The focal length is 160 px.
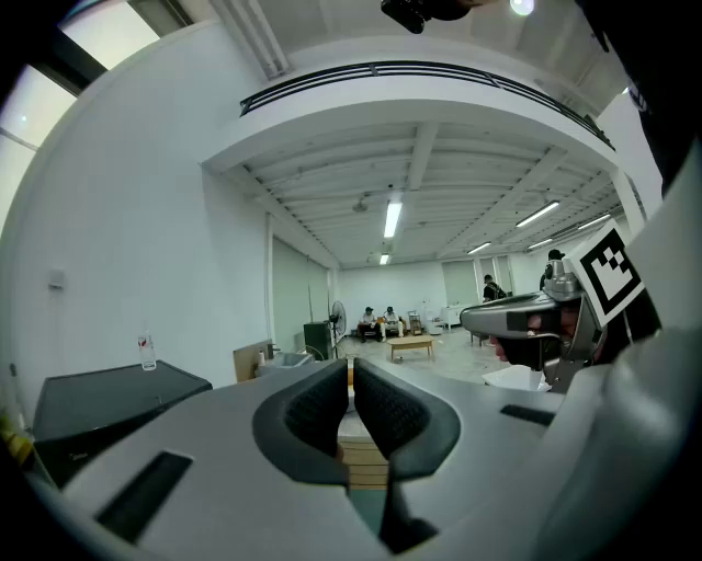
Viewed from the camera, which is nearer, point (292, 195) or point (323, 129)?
point (323, 129)

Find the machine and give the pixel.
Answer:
(111,400)

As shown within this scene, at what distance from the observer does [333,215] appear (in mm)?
3005

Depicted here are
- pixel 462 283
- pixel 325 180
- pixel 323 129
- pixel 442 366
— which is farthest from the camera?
pixel 462 283

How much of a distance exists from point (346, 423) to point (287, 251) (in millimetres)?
3058

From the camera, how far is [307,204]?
2.588m

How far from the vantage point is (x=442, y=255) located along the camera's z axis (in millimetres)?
4681

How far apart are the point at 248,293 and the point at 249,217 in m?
0.988

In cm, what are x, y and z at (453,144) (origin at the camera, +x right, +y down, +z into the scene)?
(127.2, -160.7, 150.1)

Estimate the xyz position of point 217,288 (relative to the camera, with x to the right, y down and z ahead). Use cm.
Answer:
(-129.0, 12.9, 138.3)

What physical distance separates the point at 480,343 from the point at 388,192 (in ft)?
13.711

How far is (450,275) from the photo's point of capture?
467.6 centimetres

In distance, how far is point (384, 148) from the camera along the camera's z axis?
1.618 m

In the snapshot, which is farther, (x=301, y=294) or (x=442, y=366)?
(x=301, y=294)

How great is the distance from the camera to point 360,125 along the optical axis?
1055mm

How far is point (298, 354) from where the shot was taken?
79.22 inches

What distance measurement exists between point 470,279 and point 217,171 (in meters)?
6.231

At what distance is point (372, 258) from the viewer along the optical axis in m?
4.751
